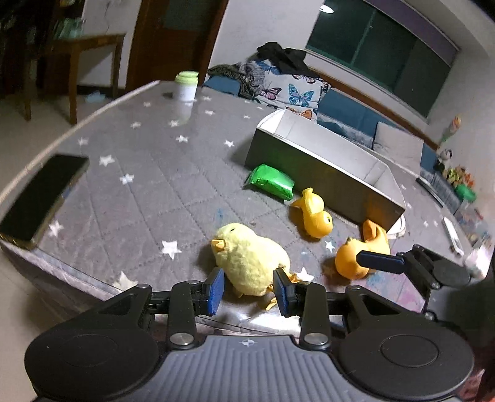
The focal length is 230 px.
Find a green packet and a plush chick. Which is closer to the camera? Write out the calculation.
Green packet: at (265, 177), depth ≈ 32.7 cm
Plush chick: at (248, 257), depth ≈ 19.0 cm
Comparison: 19.0 < 32.7
Closer: plush chick
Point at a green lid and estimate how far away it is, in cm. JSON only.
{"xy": [184, 77], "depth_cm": 49.3}
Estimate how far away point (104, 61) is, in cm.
167.1
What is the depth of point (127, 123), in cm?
38.2
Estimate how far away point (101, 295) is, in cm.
17.0
